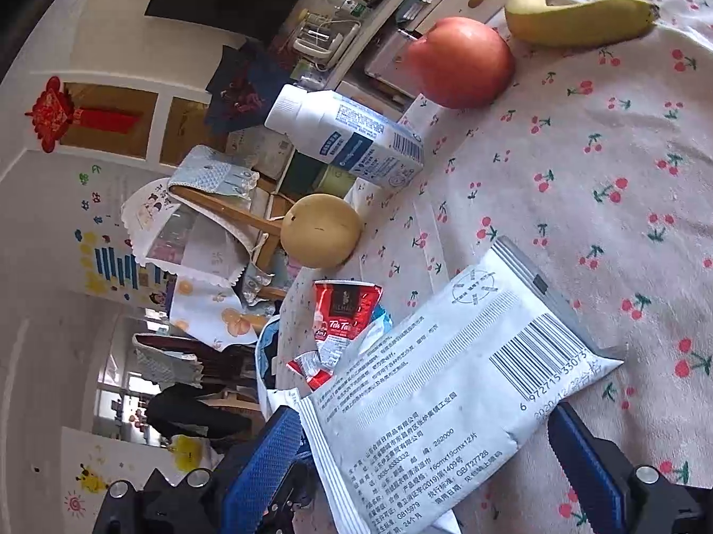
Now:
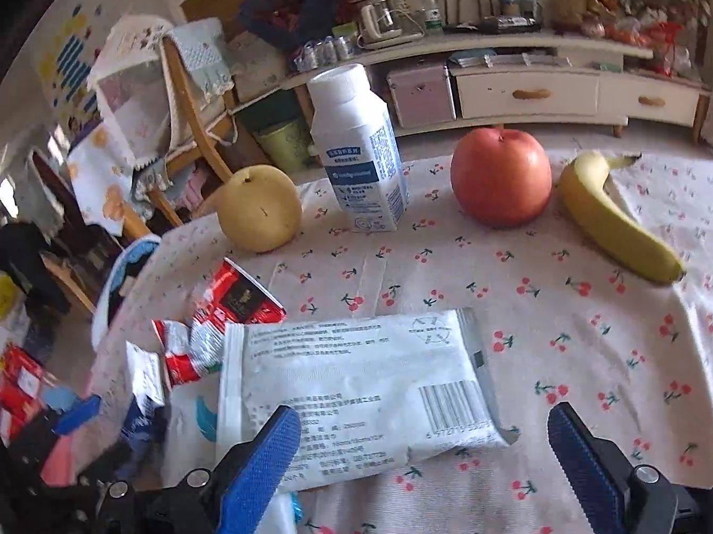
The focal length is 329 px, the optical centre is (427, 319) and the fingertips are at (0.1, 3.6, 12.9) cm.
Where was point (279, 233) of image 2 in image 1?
[343, 234]
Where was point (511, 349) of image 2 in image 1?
[555, 181]
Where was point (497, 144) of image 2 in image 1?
[426, 47]
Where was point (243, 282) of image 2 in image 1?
[337, 288]
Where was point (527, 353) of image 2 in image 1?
[570, 176]
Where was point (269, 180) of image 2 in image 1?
[309, 205]
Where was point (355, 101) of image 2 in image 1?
[303, 106]
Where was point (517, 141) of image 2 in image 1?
[440, 29]
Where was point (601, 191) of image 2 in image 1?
[545, 6]
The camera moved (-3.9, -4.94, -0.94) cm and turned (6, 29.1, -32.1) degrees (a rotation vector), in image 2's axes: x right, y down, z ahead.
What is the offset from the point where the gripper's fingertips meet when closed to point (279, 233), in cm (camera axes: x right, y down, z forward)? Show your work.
Match in image 1: (343, 234)
Lens distortion: too large to triangulate
Depth by eye ~ 26.1 cm
Right of the camera ~ -13.0 cm
Down from the camera ~ -7.6 cm
From the fingertips = (right, down, depth) - fingertips = (-13.0, -7.6, 26.1) - (0.1, 3.6, 12.9) = (-13.1, -11.2, 13.2) cm
Is that point where the fingertips would close? no
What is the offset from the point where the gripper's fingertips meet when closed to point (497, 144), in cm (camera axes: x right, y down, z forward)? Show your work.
Match in image 1: (426, 47)
Lens distortion: too large to triangulate
Depth by eye ~ 19.9 cm
Right of the camera ~ 4.8 cm
Down from the camera ~ -12.0 cm
From the fingertips = (right, down, depth) - fingertips = (4.8, -12.0, 19.9) - (0.1, 3.6, 12.9) = (4.7, -15.6, 7.0) cm
Is that point where the fingertips would close? no
